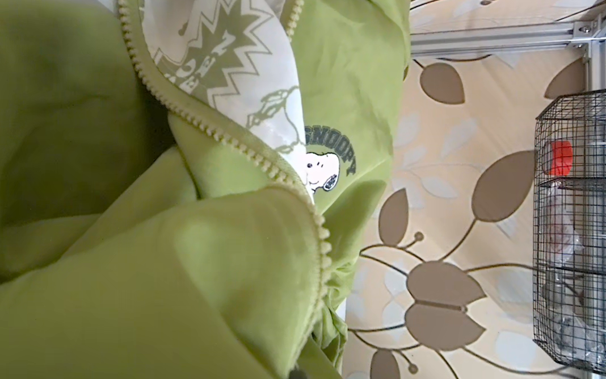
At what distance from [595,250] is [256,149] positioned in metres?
0.714

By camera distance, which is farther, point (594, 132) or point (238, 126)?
point (594, 132)

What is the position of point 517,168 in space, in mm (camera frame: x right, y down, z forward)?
(392, -38, 727)

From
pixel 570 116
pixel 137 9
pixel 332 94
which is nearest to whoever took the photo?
pixel 137 9

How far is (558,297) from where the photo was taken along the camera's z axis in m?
0.569

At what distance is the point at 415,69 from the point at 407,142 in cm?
14.4

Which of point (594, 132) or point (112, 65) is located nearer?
point (112, 65)

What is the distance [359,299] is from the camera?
789 mm

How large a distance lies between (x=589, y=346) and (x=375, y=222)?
14.69 inches

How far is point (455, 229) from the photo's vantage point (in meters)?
0.750

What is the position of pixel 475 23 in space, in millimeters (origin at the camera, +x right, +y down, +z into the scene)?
(319, -290, 720)

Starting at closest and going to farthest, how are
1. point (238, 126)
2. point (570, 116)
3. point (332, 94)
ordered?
1. point (238, 126)
2. point (332, 94)
3. point (570, 116)

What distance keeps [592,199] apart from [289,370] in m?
0.742

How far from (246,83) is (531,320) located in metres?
0.735

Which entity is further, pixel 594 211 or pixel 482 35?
pixel 482 35

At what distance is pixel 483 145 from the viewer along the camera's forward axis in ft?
2.458

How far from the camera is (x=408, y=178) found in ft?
2.575

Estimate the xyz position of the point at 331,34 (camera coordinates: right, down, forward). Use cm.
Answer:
(1.6, -8.6, 22.5)

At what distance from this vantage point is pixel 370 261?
0.790 m

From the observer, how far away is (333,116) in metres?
0.246

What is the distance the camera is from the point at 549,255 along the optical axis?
590 mm

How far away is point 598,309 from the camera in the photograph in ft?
2.117
